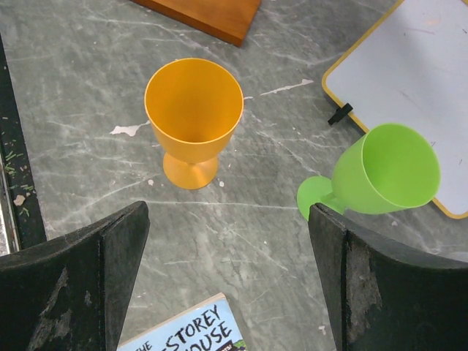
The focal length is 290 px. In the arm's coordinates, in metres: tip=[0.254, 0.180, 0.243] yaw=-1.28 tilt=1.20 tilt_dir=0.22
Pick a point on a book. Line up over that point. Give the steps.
Book: pixel (207, 327)
Where the gripper would land: (204, 240)
Offset right in the picture ≈ 0.006 m
Offset up in the picture ≈ -0.097 m
Picture right, in the arm's axes = (cos(yaw), sin(yaw)) = (cos(-1.28), sin(-1.28)) = (0.287, -0.958)
Picture up, in the arm's axes = (-sin(yaw), cos(yaw)) = (0.958, 0.287)
Move = offset right * picture right + offset up * picture up = 0.006 * (0.287, -0.958) + (-0.097) * (0.958, 0.287) = (-0.091, -0.034) m
Target = tip + move = (0.254, 0.180) + (-0.091, -0.034) = (0.163, 0.146) m
Distance to move = sqrt((-0.091)^2 + (-0.034)^2) = 0.097 m
Lined up before moving (within 0.02 m)? 0.097 >= 0.02, so no
